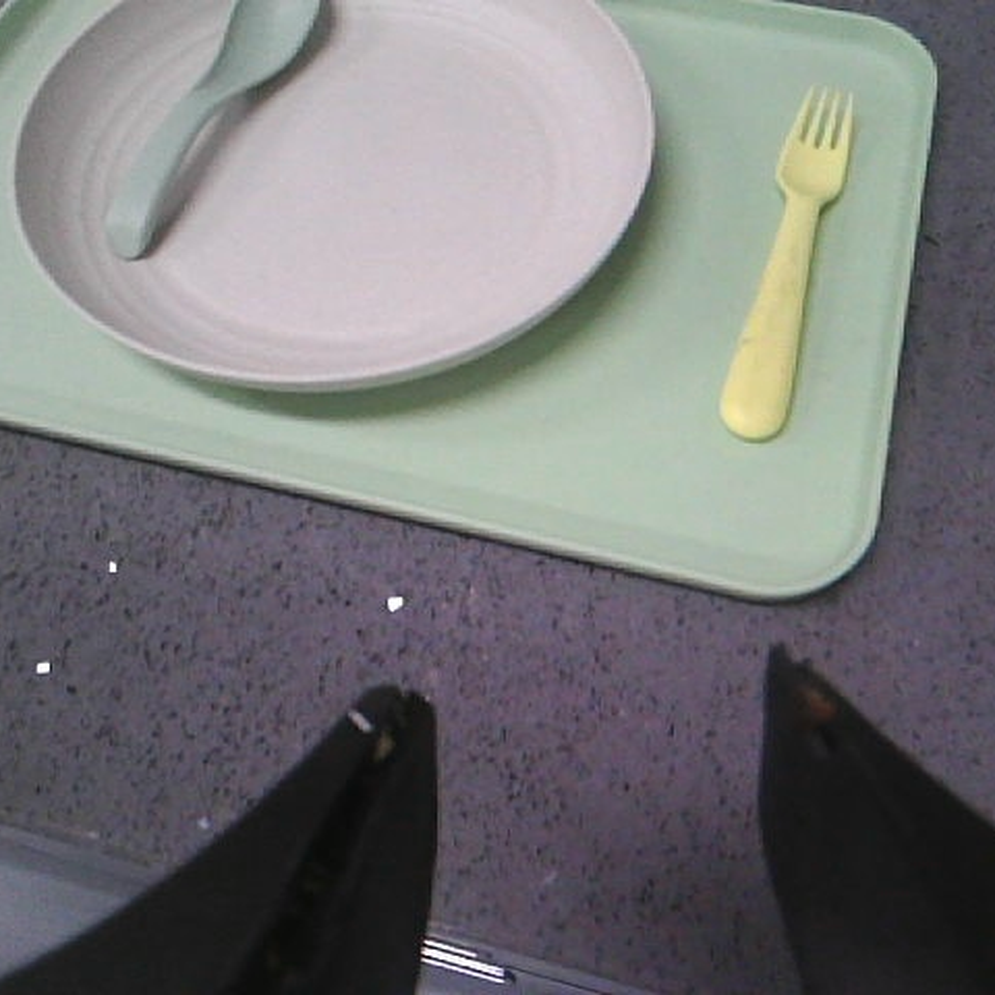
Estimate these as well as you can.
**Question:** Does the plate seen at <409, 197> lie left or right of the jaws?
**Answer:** Left, no doubt.

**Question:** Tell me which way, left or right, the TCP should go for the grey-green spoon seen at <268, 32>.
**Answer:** The grey-green spoon seen at <268, 32>? left.

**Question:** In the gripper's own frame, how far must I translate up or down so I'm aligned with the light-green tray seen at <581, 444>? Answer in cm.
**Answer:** Move 3.8 cm down.

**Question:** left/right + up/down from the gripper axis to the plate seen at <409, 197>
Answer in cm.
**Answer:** You'd move 6.7 cm left and 3.3 cm up.

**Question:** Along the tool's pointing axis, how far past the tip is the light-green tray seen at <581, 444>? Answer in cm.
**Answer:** I'd say 22.1 cm.

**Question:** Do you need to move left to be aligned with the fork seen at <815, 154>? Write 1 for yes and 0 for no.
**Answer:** 0

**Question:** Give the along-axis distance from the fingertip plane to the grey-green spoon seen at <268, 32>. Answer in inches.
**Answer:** Around 14.2 in forward.

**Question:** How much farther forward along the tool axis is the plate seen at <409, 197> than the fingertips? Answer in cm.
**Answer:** Approximately 30.1 cm.

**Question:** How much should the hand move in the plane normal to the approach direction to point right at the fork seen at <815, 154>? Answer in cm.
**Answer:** It's 8.8 cm right and 4.7 cm up.

